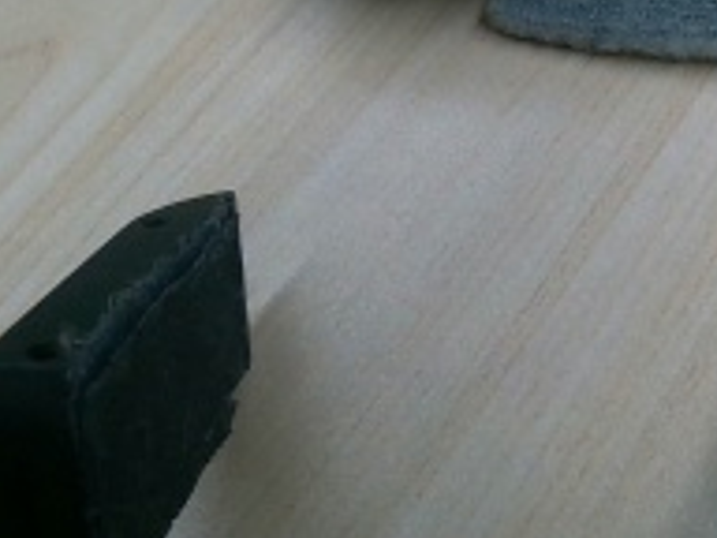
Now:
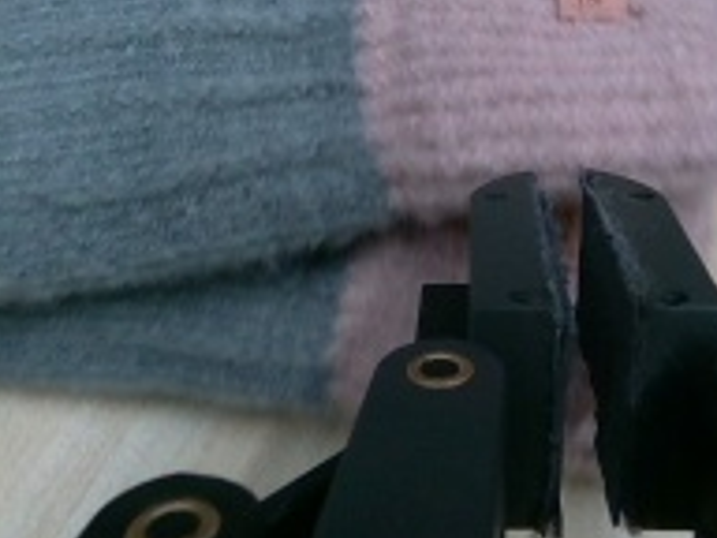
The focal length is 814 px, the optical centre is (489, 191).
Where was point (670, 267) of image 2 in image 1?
on the gripper
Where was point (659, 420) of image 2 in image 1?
on the gripper
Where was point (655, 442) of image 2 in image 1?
on the gripper
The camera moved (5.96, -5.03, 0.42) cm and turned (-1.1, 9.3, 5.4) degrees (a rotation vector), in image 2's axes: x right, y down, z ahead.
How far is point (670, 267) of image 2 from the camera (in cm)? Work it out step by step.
Match in image 1: it moves with the camera, so can't triangulate
Estimated depth ≈ 7.7 cm
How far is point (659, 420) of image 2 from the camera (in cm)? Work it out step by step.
Match in image 1: it moves with the camera, so can't triangulate
Estimated depth ≈ 7.3 cm
